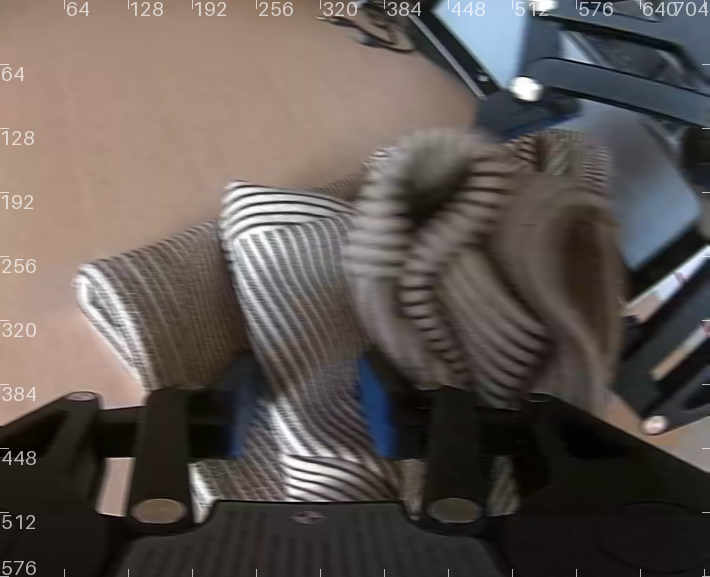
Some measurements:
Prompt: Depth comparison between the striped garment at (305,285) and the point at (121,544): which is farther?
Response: striped garment at (305,285)

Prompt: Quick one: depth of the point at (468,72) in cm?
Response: 43.0

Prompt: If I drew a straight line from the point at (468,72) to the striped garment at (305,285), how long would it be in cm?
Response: 36.7

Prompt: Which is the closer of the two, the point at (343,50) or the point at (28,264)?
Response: point at (28,264)

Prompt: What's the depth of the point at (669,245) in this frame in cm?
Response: 33.1

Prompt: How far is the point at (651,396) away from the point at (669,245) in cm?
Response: 24.5

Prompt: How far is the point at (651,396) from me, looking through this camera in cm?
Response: 14.4

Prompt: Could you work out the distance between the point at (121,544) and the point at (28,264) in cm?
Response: 11.9

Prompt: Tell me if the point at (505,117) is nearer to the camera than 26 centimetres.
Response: Yes

